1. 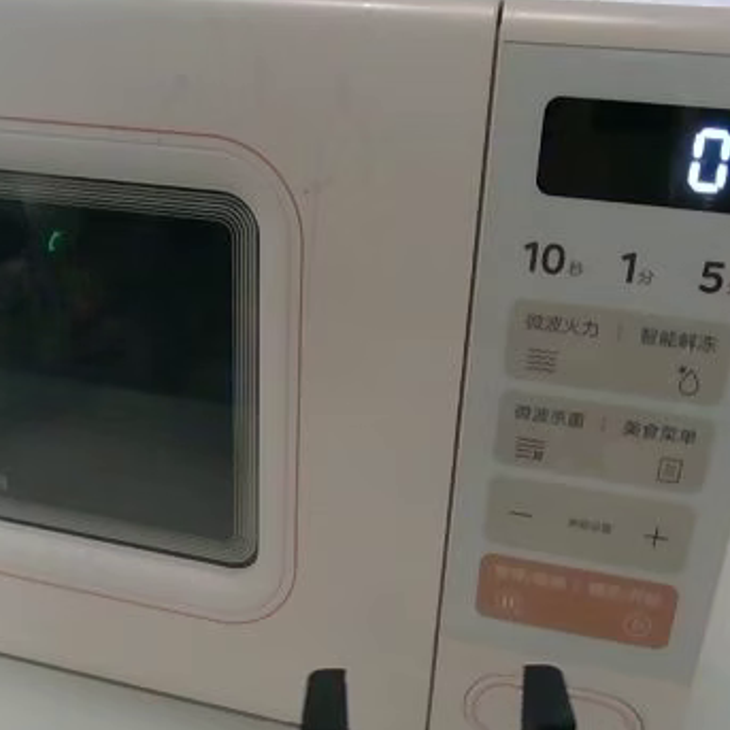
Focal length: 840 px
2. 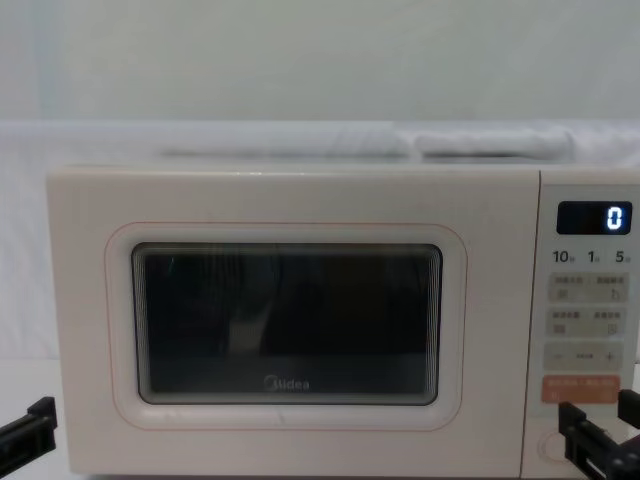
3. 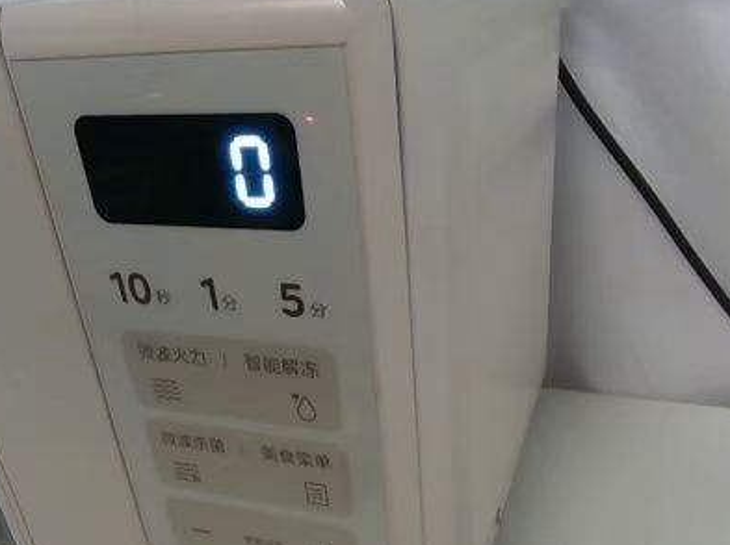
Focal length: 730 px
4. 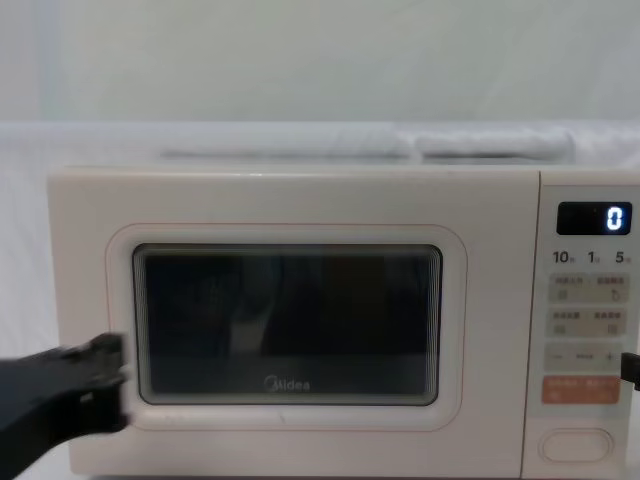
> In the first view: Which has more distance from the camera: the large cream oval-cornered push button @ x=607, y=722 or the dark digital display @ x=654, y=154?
The large cream oval-cornered push button.
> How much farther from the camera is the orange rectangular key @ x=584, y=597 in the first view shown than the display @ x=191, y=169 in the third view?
10.1 cm.
